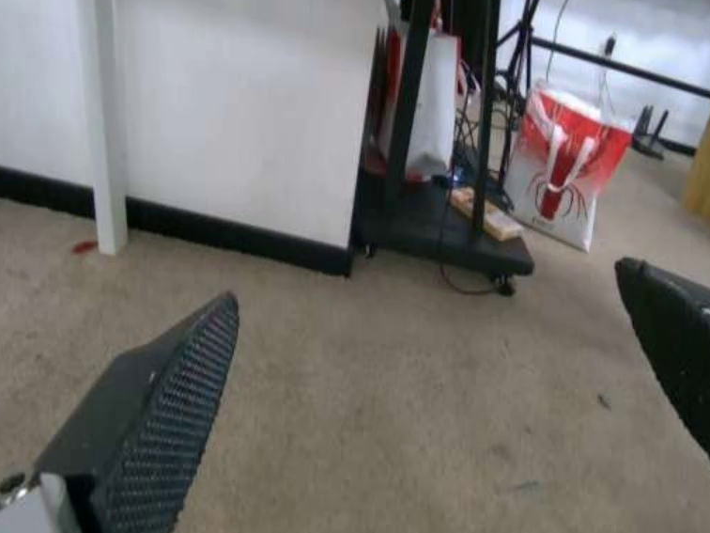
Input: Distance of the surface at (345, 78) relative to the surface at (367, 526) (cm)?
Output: 53.1
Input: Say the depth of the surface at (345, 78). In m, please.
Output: 0.784
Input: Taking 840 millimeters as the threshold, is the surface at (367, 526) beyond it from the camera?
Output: nope
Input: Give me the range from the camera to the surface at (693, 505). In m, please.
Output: 0.636
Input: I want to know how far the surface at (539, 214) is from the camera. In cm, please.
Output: 127.6
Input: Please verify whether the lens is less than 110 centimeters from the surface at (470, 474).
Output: yep
